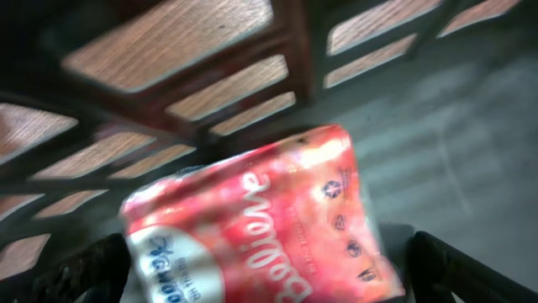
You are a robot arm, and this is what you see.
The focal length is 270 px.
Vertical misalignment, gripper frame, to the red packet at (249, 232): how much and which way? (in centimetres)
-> up by 1.7 cm
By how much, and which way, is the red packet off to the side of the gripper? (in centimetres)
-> left by 0.5 cm
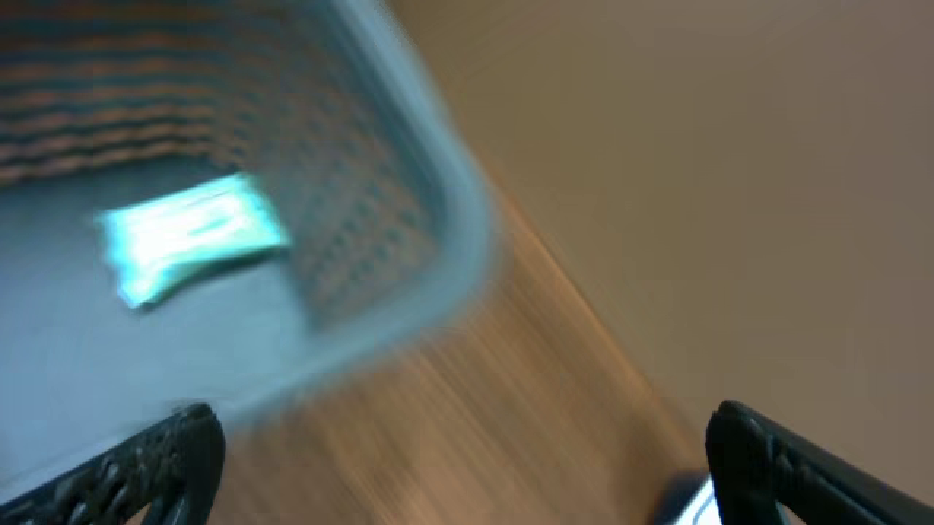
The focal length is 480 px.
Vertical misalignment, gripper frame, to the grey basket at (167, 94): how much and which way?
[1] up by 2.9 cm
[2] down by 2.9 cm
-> 1
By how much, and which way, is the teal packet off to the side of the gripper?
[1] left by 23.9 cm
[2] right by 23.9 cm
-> 1
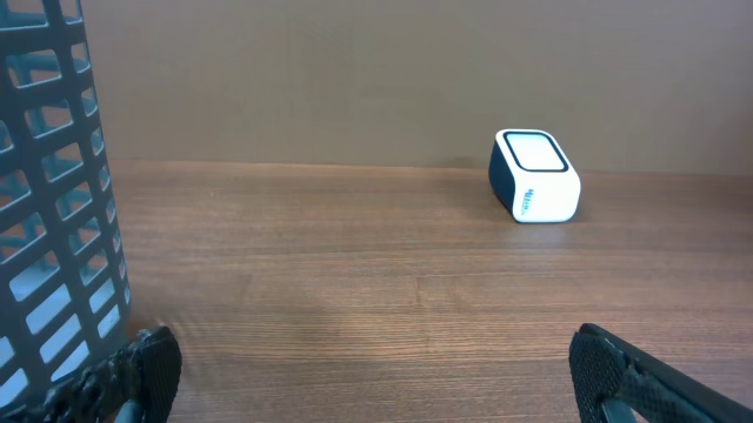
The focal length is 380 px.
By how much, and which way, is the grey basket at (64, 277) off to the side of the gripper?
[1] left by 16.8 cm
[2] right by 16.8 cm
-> 1
